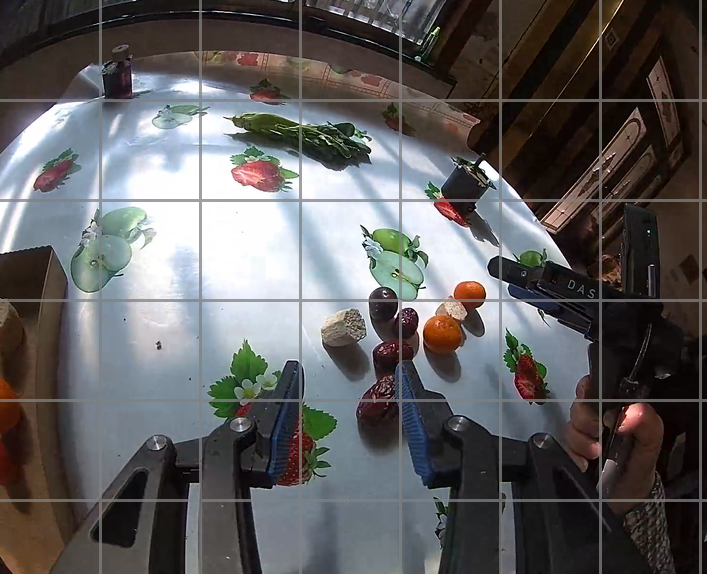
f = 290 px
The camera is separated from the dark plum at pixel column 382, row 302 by 22.0 centimeters.
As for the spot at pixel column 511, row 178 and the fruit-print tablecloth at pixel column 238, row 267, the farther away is the spot at pixel column 511, row 178.
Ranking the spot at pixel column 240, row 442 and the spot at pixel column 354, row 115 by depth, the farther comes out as the spot at pixel column 354, row 115.
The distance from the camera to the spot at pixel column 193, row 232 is 21.2 centimeters.
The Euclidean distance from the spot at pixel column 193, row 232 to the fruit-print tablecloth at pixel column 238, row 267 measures 5.4 centimeters.
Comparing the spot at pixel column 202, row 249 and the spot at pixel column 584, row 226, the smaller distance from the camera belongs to the spot at pixel column 202, row 249.
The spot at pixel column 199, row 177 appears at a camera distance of 24.9 centimeters.
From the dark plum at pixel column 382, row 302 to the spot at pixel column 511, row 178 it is 135.1 centimeters.
